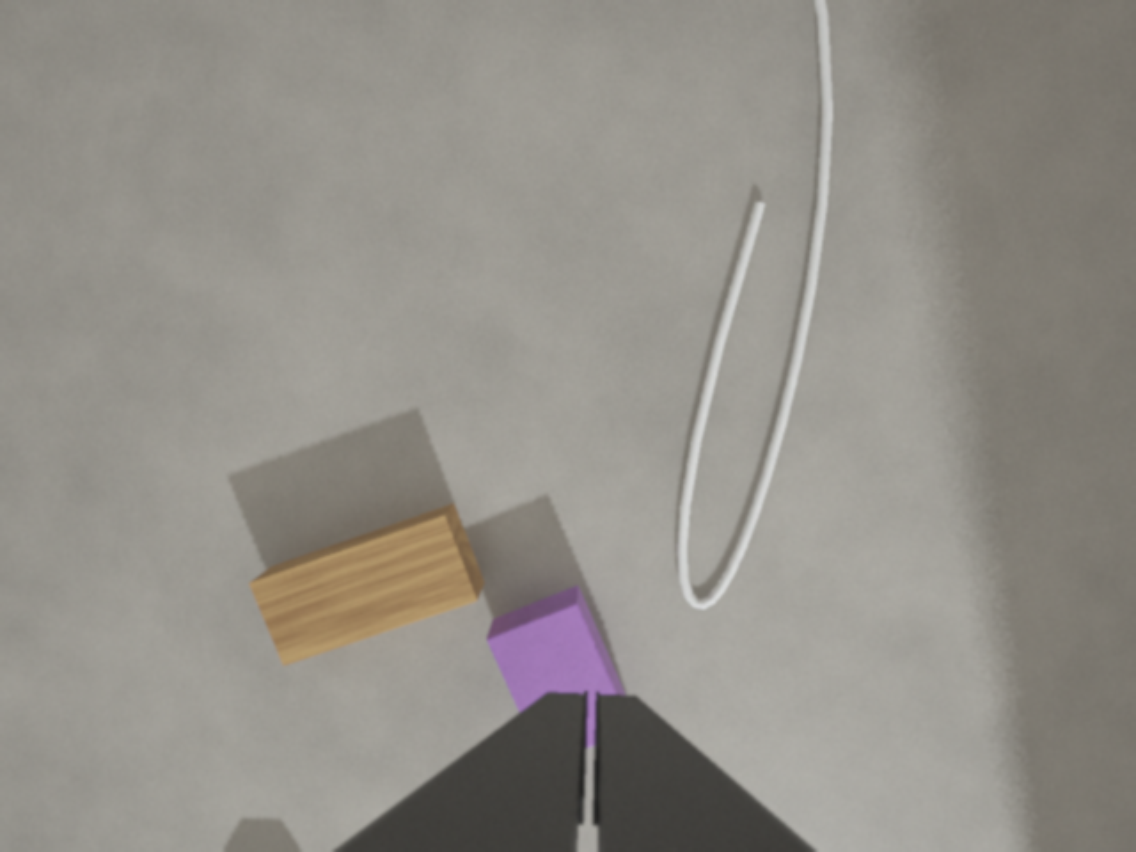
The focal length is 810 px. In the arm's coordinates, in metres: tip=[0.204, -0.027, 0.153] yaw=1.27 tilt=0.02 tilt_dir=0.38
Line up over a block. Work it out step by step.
Block: pixel (552, 652)
Spot straight below the gripper: (591, 510)
Offset right in the image ≈ -0.012 m
Offset up in the image ≈ -0.045 m
Image right, in the arm's axes = (cos(yaw), sin(yaw)) = (cos(1.27), sin(1.27)) = (0.296, 0.955)
Image up, in the arm's axes = (-sin(yaw), cos(yaw)) = (-0.955, 0.296)
Move = offset right · image right + offset up · image up = -0.012 · (0.296, 0.955) + (-0.045) · (-0.955, 0.296) = (0.039, -0.025) m
Goal = tip + move = (0.204, -0.027) + (0.039, -0.025) = (0.243, -0.052) m
Length of the move = √(0.039² + (-0.025)²) = 0.046 m
Lined up before the move (within 0.02 m)? 0.046 ≥ 0.02, so no
